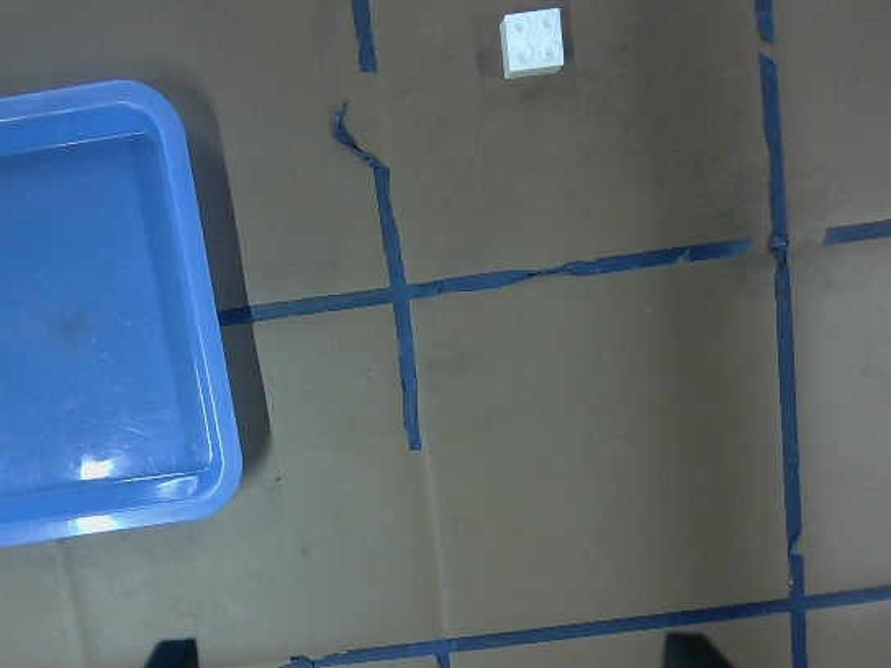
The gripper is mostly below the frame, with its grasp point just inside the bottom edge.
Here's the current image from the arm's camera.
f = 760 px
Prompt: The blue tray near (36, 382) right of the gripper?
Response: No

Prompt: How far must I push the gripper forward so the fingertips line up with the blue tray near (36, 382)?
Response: 13.2in

